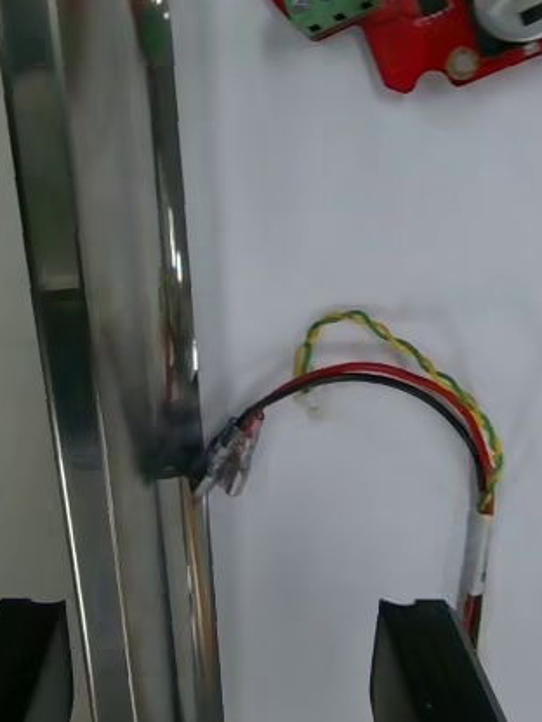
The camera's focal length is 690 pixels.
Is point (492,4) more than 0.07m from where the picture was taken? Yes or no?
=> Yes.
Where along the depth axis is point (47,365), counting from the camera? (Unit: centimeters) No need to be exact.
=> ~13cm.
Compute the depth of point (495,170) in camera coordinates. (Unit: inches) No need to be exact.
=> ~6in.
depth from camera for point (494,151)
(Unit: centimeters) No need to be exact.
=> ~14cm.
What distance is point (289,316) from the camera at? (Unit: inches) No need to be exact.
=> ~6in.
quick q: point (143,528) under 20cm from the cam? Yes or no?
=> Yes.
